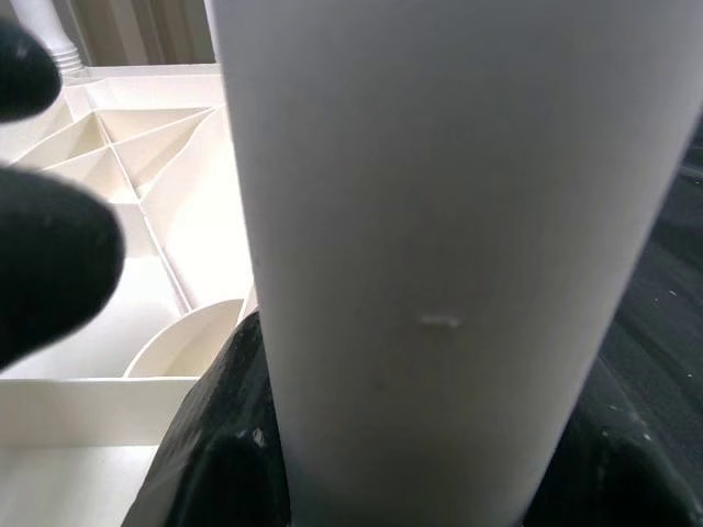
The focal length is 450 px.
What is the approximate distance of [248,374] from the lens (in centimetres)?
6.1

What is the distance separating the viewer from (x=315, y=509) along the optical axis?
6.2 cm

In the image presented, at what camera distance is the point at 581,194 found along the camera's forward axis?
0.157 feet

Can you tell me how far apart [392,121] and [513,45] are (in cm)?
1.3

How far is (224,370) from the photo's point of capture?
0.207 feet

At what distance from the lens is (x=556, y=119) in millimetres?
43

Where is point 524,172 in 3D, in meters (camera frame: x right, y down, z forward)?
(0.018, -0.009, 0.046)

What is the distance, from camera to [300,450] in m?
0.06

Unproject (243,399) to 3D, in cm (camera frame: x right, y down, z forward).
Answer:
(-1.4, 1.9, 5.8)

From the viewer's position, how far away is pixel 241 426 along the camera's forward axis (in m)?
0.06

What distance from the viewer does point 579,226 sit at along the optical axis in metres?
0.05

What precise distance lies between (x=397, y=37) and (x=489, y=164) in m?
0.01

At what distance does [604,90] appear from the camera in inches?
1.69

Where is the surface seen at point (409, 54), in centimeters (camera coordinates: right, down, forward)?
(0.6, -2.0, 4.3)
